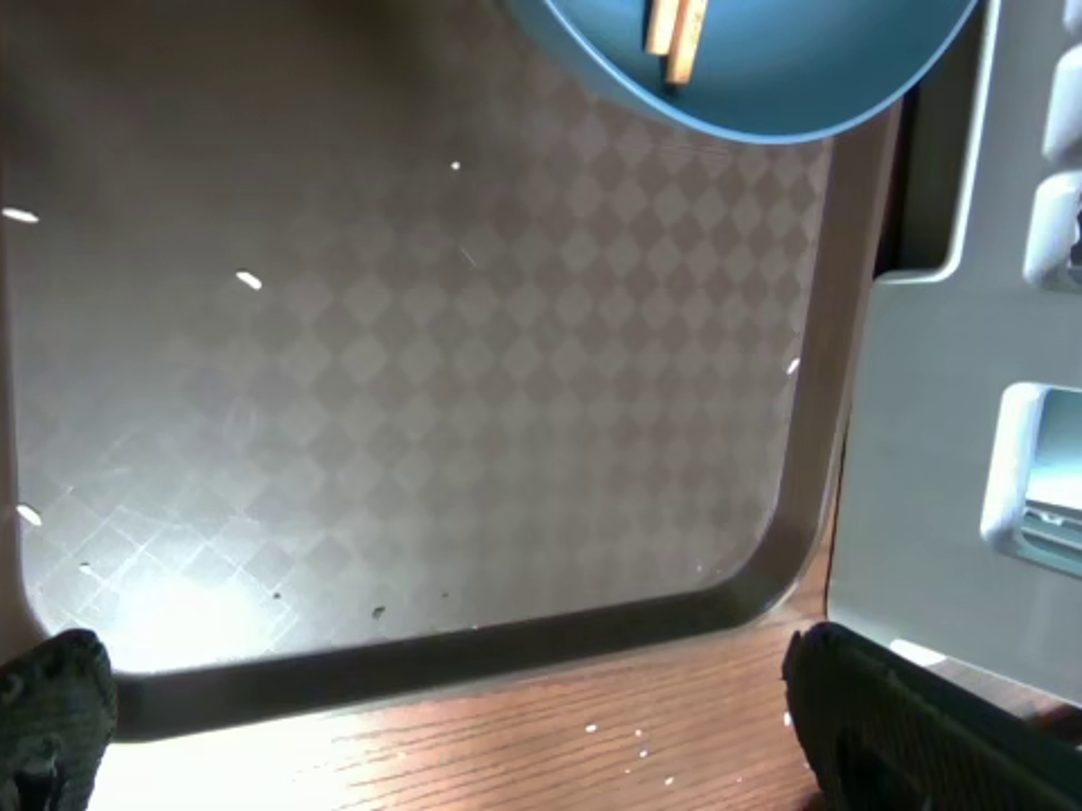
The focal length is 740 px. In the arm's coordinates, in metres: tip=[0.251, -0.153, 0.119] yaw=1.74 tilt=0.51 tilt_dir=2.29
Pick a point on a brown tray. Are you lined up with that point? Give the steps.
Brown tray: at (436, 465)
Going straight down, the gripper lands at: (251, 443)
Gap right in the picture ≈ 0.057 m
Gap up in the picture ≈ -0.013 m
Picture right, in the arm's axes = (cos(yaw), sin(yaw)) = (cos(1.74), sin(1.74)) = (-0.168, 0.986)
Picture up, in the arm's axes = (-sin(yaw), cos(yaw)) = (-0.986, -0.168)
Move = gap right × picture right + gap up × picture up = 0.057 × (-0.168, 0.986) + (-0.013) × (-0.986, -0.168) = (0.003, 0.058) m
Target = tip + move = (0.251, -0.153) + (0.003, 0.058) = (0.254, -0.095) m
Length of the move = √(0.003² + 0.058²) = 0.058 m
Lined up (within 0.02 m)? 0.058 ≥ 0.02, so no
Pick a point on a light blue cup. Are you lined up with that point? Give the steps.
Light blue cup: at (808, 64)
Going straight down, the gripper lands at: (251, 443)
Gap right in the picture ≈ 0.173 m
Gap up in the picture ≈ 0.115 m
Picture right, in the arm's axes = (cos(yaw), sin(yaw)) = (cos(1.74), sin(1.74)) = (-0.168, 0.986)
Picture up, in the arm's axes = (-sin(yaw), cos(yaw)) = (-0.986, -0.168)
Move = gap right × picture right + gap up × picture up = 0.173 × (-0.168, 0.986) + 0.115 × (-0.986, -0.168) = (-0.142, 0.151) m
Target = tip + move = (0.251, -0.153) + (-0.142, 0.151) = (0.109, -0.002) m
Length of the move = √((-0.142)² + 0.151²) = 0.207 m
Lined up (within 0.02 m)? 0.207 ≥ 0.02, so no
